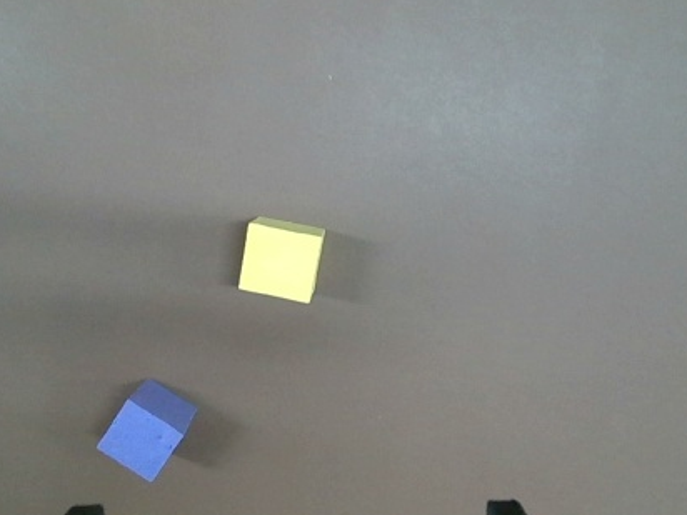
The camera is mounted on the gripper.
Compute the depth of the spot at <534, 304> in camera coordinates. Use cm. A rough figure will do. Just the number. 61
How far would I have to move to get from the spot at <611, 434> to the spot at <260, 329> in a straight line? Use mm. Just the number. 361
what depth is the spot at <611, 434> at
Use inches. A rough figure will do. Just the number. 25
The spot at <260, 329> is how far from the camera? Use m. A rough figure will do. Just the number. 0.62
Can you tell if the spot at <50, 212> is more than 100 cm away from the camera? nope
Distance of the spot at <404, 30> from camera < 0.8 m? yep
